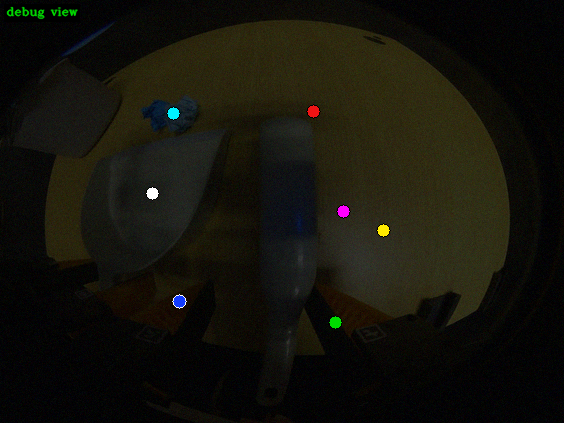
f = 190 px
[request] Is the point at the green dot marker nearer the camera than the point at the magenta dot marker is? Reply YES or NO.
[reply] YES.
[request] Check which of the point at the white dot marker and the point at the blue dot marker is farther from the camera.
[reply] The point at the white dot marker.
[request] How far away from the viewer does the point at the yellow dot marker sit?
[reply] 16.4 cm.
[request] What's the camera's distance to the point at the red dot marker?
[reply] 17.8 cm.
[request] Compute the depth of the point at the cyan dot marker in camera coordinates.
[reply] 16.4 cm.
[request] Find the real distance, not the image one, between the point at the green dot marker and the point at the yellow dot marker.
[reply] 11.3 cm.
